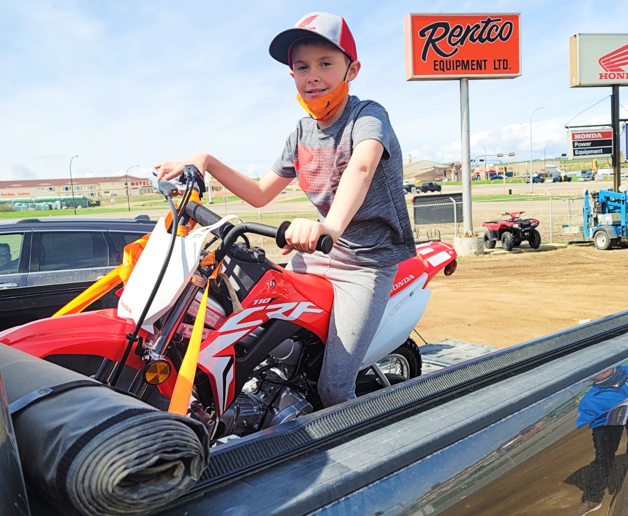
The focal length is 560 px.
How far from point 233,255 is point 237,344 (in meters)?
0.38

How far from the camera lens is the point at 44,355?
1884 millimetres

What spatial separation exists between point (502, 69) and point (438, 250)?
1422 centimetres

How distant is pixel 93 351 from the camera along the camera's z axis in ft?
6.57

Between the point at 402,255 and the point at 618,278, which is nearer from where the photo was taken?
the point at 402,255

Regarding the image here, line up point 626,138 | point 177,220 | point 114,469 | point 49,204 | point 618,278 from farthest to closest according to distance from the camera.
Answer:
point 49,204
point 626,138
point 618,278
point 177,220
point 114,469

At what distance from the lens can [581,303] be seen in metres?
9.06

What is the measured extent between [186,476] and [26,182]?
3269 cm

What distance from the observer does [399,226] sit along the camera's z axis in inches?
99.5

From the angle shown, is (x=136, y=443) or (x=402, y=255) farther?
(x=402, y=255)

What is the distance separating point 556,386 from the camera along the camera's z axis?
161 cm

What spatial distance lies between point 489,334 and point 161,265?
19.8ft

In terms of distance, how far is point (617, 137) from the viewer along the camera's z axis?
18469 mm

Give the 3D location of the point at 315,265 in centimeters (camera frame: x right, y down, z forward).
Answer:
(1, 4, 274)

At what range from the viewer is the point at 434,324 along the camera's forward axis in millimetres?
8055

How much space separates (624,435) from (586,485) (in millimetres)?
255

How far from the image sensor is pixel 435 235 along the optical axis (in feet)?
64.0

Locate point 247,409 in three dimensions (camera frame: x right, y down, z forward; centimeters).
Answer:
(-28, 65, 241)

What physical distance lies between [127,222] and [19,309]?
3739 mm

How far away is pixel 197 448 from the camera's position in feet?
2.94

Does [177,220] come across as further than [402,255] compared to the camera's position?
No

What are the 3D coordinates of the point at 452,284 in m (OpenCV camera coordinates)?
(2.83, 0.53, 11.51)

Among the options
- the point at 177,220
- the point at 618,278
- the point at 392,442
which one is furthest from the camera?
the point at 618,278
